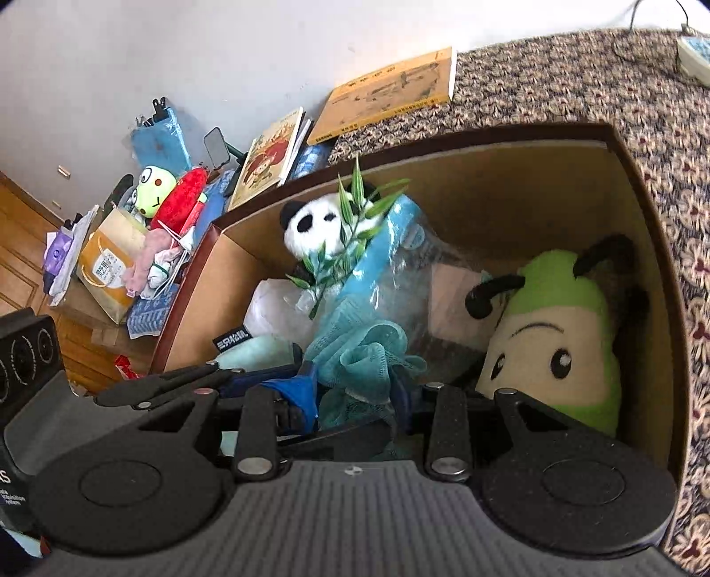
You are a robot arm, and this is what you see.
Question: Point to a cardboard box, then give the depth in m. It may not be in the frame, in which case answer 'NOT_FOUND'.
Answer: (510, 178), 0.171 meters

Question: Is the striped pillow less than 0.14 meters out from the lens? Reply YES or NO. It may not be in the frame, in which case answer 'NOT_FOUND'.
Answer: NOT_FOUND

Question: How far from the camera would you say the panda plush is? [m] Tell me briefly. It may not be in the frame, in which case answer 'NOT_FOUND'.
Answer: Estimated at 0.217 meters.

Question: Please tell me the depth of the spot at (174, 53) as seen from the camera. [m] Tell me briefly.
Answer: Depth: 0.525 meters.

